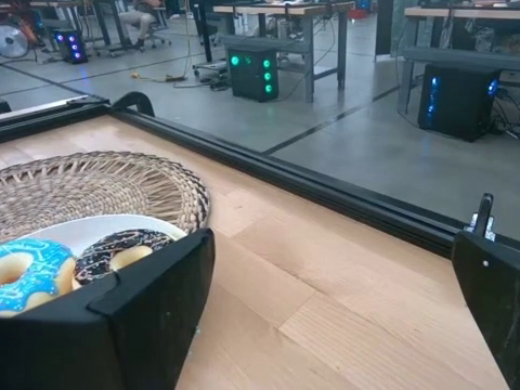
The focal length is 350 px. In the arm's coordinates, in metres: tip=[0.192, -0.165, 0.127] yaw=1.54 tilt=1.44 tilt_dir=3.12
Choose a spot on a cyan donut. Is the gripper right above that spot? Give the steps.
Cyan donut: pixel (10, 270)
Spot straight below the gripper: below the image
Offset right in the image ≈ -0.241 m
Offset up in the image ≈ 0.120 m
Image right, in the arm's axes = (cos(yaw), sin(yaw)) = (cos(1.54), sin(1.54)) = (0.031, 1.000)
Image up, in the arm's axes = (-sin(yaw), cos(yaw)) = (-1.000, 0.031)
Move = offset right · image right + offset up · image up = -0.241 · (0.031, 1.000) + 0.120 · (-1.000, 0.031) = (-0.127, -0.237) m
Target = tip + move = (0.192, -0.165) + (-0.127, -0.237) = (0.065, -0.402) m
Distance to move = √((-0.127)² + (-0.237)²) = 0.269 m
Lined up (within 0.02 m)? 0.269 ≥ 0.02, so no
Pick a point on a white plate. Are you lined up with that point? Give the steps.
White plate: pixel (98, 226)
Spot straight below the gripper: below the image
Offset right in the image ≈ -0.212 m
Offset up in the image ≈ 0.193 m
Image right, in the arm's axes = (cos(yaw), sin(yaw)) = (cos(1.54), sin(1.54)) = (0.031, 1.000)
Image up, in the arm's axes = (-sin(yaw), cos(yaw)) = (-1.000, 0.031)
Move = offset right · image right + offset up · image up = -0.212 · (0.031, 1.000) + 0.193 · (-1.000, 0.031) = (-0.200, -0.206) m
Target = tip + move = (0.192, -0.165) + (-0.200, -0.206) = (-0.008, -0.371) m
Distance to move = √((-0.200)² + (-0.206)²) = 0.287 m
Lined up (within 0.02 m)? 0.287 ≥ 0.02, so no
